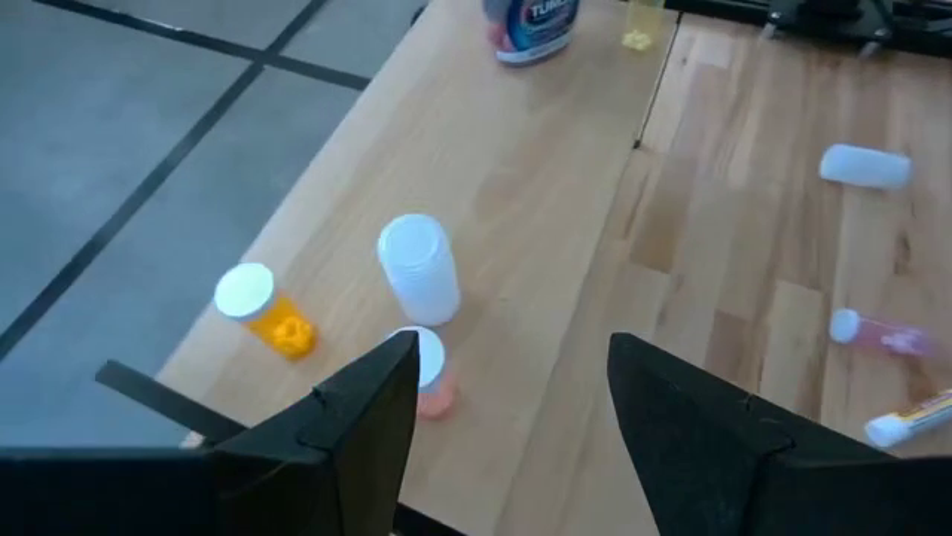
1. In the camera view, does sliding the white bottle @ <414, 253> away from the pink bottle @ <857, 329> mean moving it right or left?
left
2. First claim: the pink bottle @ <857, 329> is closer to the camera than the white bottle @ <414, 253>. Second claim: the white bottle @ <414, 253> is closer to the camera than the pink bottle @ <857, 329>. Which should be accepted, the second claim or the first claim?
the second claim
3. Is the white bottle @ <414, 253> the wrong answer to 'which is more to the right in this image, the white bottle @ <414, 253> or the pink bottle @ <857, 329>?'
yes
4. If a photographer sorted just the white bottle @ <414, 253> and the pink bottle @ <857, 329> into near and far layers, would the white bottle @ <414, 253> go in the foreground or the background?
the foreground
